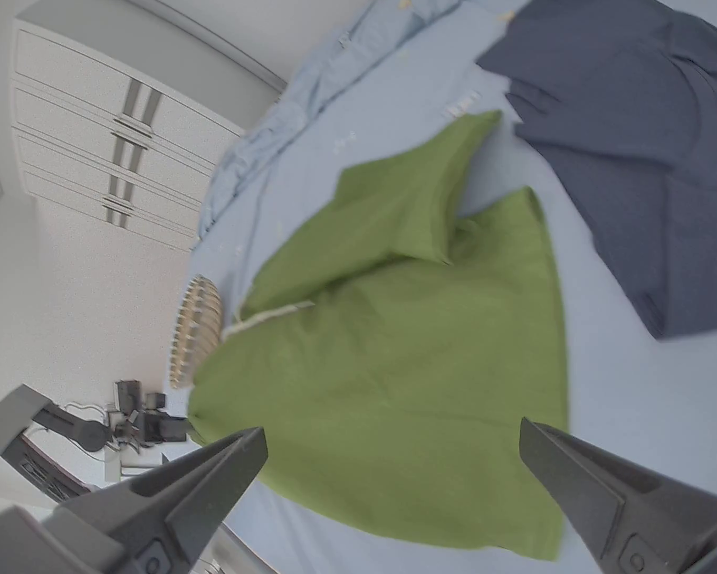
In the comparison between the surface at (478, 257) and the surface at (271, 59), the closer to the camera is the surface at (478, 257).
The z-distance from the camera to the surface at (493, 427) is 155 millimetres.
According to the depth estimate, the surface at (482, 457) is 153 millimetres from the camera.
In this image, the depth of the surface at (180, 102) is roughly 1043 millimetres.
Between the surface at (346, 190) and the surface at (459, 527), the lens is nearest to the surface at (459, 527).
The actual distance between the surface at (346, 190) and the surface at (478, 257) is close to 222 millimetres.
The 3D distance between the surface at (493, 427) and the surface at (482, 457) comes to 22 millimetres.
